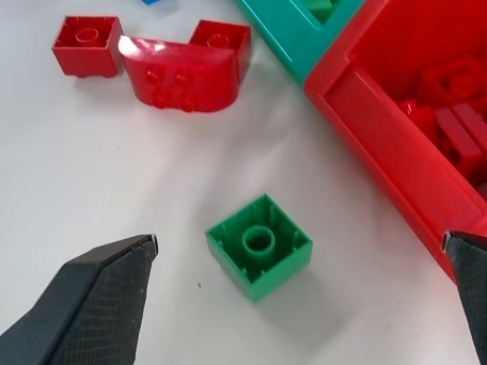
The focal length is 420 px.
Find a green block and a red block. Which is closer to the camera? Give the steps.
Green block: at (258, 246), depth: about 19.5 cm
Red block: at (85, 47), depth: about 23.9 cm
Compare the depths: 19.5 < 23.9
Answer: green block
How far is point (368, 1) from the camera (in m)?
0.188
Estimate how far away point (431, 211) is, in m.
0.182
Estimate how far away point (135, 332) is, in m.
0.087
